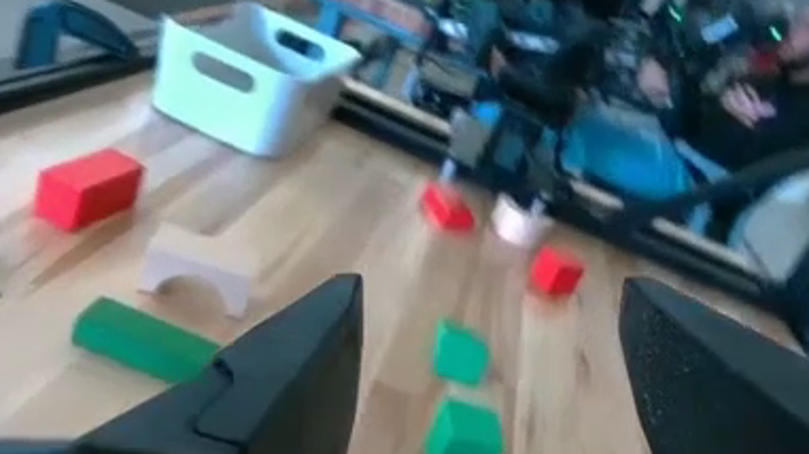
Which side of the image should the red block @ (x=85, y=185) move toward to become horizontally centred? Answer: Right.
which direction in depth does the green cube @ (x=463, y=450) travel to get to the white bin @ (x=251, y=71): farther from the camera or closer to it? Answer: Farther.
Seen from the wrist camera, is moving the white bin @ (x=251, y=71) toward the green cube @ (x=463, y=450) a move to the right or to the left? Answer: Right.
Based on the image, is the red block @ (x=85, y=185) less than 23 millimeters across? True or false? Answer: False.
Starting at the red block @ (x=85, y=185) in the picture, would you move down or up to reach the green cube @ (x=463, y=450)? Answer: Down.
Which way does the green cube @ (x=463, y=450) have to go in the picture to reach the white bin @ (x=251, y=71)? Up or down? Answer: Up.
